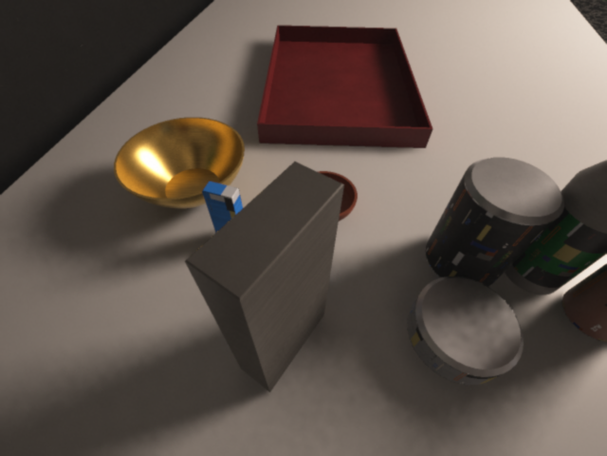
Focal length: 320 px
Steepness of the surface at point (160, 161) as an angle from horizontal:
49 degrees
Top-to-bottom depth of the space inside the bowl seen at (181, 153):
50mm
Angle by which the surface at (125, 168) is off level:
65 degrees
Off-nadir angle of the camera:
38 degrees
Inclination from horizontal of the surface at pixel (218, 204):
90 degrees
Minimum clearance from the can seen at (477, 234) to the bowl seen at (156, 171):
209mm
